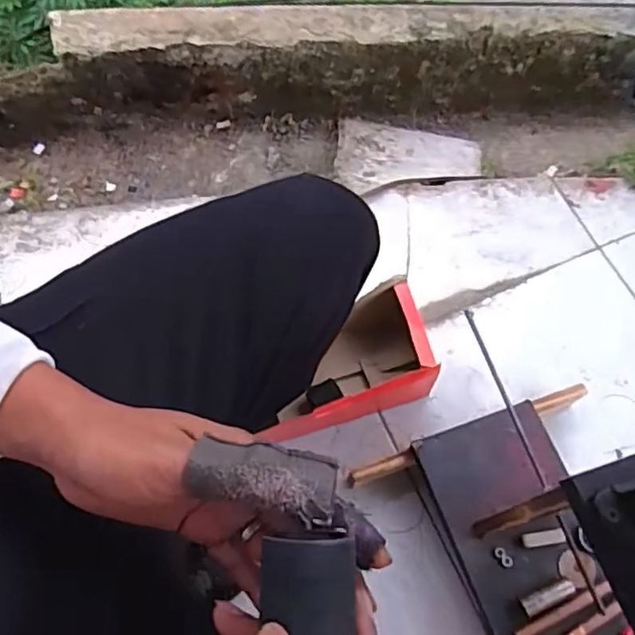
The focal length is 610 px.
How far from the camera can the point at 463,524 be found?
65.8 cm

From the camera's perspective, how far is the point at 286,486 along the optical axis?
27.7cm

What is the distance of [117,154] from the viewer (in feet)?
3.164

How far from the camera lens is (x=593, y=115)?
3.387 ft

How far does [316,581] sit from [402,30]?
2.742 feet

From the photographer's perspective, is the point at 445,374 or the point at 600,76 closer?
the point at 445,374

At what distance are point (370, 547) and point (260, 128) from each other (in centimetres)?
81.8

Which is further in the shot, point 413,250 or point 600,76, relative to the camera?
point 600,76

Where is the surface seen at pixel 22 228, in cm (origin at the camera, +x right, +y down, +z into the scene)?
(-42.3, -12.8, 87.6)

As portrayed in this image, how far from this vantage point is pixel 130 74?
2.921 ft

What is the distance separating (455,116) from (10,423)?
2.903 feet

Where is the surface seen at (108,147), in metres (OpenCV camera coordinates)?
(-0.332, -0.269, 0.969)

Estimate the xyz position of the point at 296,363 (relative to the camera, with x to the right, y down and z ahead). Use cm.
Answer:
(-1.8, 4.0, 52.9)

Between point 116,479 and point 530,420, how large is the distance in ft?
1.751

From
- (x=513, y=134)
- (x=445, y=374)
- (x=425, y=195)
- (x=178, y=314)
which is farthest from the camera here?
(x=513, y=134)

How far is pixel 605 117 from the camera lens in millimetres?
1030

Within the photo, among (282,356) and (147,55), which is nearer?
(282,356)

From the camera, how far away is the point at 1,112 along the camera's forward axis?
2.999 feet

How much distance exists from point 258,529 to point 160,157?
0.753m

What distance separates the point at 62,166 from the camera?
969mm

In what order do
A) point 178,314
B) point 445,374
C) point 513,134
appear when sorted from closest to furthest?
point 178,314 < point 445,374 < point 513,134

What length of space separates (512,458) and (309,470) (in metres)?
0.464

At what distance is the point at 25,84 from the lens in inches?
35.69
